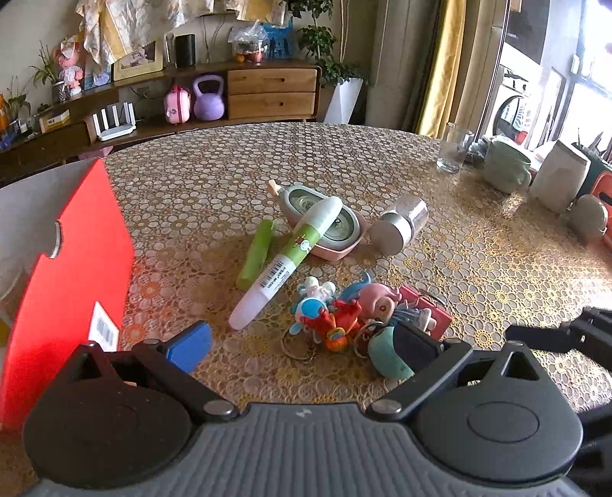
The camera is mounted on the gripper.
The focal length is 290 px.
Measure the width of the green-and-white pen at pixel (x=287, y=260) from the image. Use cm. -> Roughly 1.8cm
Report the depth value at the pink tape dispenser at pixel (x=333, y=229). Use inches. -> Roughly 10.3in
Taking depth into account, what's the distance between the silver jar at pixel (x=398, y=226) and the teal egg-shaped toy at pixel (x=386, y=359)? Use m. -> Roughly 0.125m
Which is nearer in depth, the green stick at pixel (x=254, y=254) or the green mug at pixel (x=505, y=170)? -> The green stick
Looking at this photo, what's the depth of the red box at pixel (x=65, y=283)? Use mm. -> Roughly 121mm
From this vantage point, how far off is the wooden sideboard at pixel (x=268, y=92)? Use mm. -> Roughly 1390mm
